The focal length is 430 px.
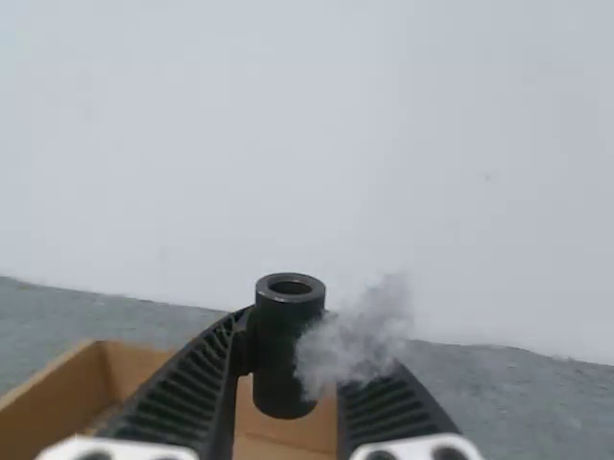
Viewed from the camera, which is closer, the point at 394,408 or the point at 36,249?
the point at 394,408

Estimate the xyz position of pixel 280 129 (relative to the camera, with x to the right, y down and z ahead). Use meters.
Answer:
(-0.024, -0.068, 0.290)

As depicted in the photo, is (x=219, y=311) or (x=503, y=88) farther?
(x=219, y=311)

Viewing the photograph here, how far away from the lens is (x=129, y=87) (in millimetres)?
293

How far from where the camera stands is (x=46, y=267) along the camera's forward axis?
0.350 metres

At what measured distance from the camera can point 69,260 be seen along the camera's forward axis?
0.345 meters

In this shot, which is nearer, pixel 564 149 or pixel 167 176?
pixel 564 149

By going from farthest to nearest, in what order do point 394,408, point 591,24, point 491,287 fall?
point 491,287, point 591,24, point 394,408

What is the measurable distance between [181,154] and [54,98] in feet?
0.316

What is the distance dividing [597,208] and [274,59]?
0.765ft

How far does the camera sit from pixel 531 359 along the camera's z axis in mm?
321

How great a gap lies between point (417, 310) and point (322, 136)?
0.146 meters

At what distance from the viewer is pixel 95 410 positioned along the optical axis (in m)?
0.230

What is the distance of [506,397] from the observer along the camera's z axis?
0.914ft

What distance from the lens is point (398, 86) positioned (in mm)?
274

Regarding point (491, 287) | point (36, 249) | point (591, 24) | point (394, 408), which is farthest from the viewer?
point (36, 249)

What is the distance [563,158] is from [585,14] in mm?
85

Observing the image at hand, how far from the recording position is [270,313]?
11.0 cm

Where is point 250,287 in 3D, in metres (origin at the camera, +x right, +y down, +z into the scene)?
(-0.051, 0.044, 0.333)

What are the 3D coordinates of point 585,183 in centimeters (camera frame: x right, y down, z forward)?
(17.5, -3.1, 28.3)

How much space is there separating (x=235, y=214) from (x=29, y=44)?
0.179 meters

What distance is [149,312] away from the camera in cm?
34.0
